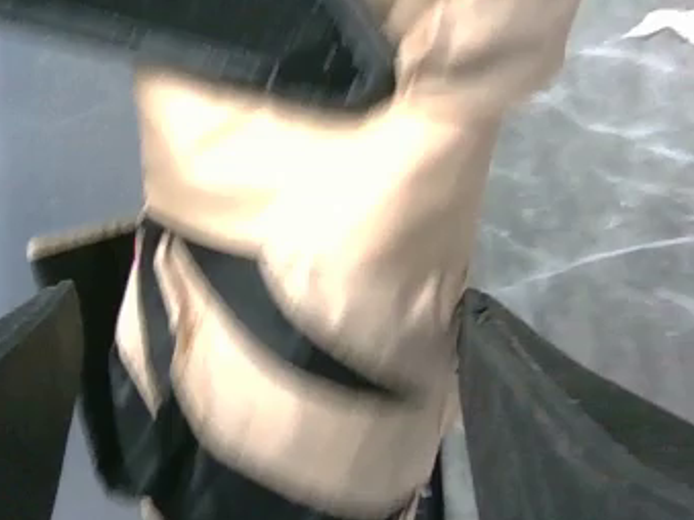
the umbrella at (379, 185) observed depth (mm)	133
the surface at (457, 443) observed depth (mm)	392
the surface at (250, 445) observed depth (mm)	144
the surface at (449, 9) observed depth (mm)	129
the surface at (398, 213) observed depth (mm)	134
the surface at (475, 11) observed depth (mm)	129
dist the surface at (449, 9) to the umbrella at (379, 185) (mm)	28
